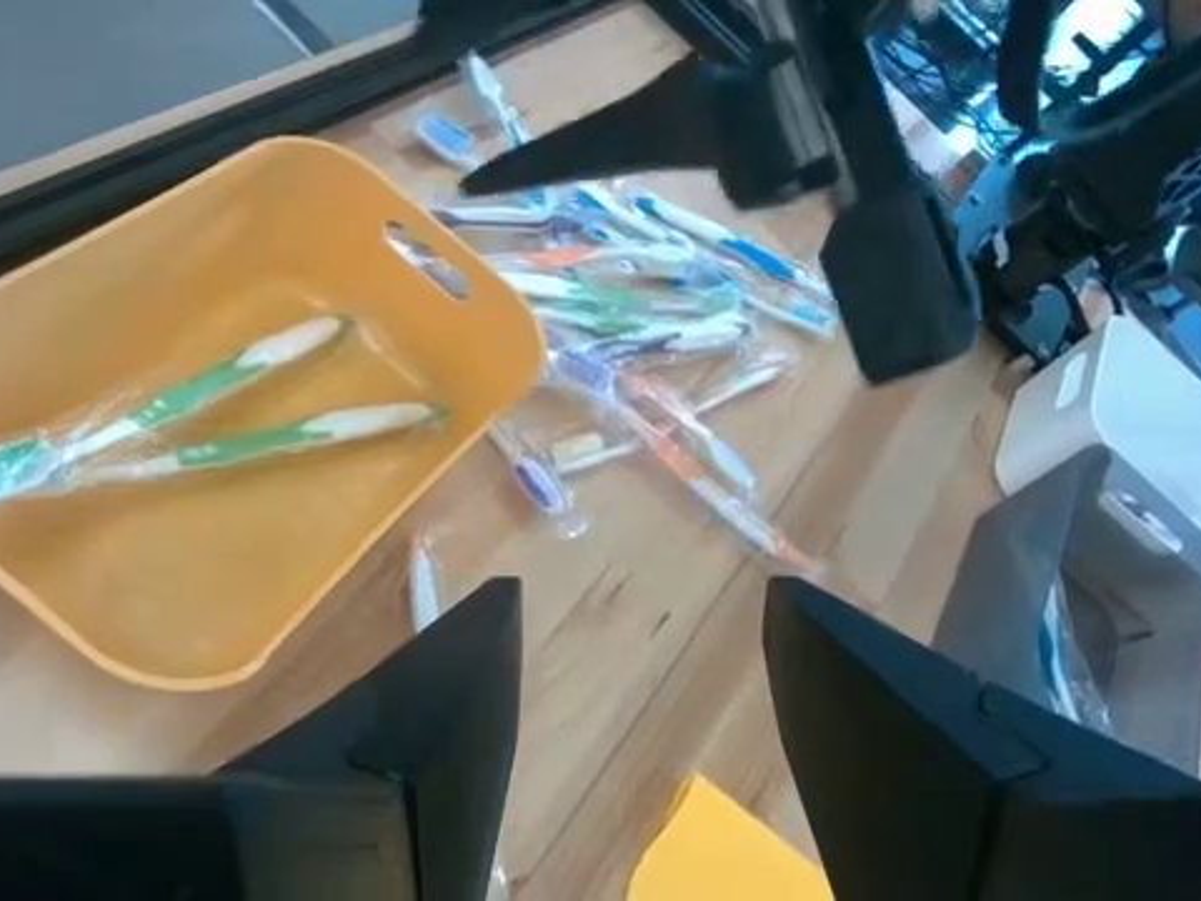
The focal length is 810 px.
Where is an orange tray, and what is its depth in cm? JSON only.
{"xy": [173, 571], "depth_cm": 31.0}
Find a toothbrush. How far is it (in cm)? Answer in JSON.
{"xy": [18, 464], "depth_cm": 26.0}
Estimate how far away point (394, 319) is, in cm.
38.7
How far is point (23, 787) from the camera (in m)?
0.034
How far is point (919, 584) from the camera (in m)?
0.475
